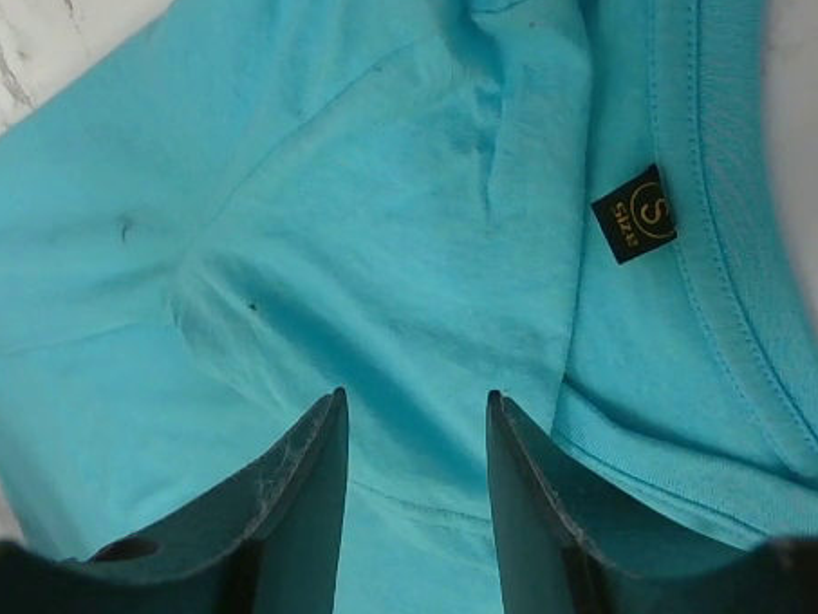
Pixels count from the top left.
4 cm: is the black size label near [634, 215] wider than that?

No

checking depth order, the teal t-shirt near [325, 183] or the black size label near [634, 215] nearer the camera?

It's the black size label.

